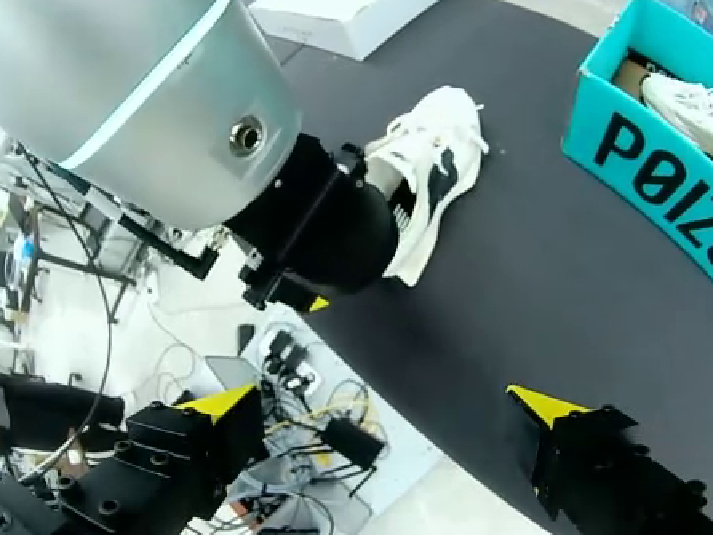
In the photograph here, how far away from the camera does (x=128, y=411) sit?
65.53 inches

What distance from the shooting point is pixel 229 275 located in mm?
1535

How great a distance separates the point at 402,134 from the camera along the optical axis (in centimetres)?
33.2

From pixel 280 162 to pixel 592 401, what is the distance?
400 millimetres

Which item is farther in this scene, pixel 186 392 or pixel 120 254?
pixel 120 254

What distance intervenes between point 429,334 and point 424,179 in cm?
18.2

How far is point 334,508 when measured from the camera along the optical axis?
81.8cm

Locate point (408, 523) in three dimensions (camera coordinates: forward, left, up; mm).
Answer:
(978, -170, -945)

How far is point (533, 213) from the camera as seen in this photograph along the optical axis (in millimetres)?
380

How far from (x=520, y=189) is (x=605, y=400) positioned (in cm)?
28.8

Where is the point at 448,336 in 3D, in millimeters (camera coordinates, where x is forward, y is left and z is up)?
(386, -108, -82)

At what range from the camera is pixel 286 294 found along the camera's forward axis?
0.886ft

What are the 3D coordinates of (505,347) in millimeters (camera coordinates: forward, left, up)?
(357, -172, -93)

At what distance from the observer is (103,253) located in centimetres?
158.6

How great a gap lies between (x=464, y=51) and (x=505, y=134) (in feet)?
0.655

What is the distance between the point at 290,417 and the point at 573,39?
133.6cm

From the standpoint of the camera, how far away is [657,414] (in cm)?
25.8

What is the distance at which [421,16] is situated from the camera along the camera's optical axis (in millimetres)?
539

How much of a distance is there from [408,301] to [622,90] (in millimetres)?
481

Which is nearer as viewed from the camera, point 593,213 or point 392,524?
point 593,213

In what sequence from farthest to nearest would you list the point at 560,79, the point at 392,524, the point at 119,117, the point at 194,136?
the point at 392,524 > the point at 560,79 > the point at 194,136 > the point at 119,117

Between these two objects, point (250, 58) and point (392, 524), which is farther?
point (392, 524)

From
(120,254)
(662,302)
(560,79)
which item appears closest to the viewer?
(662,302)
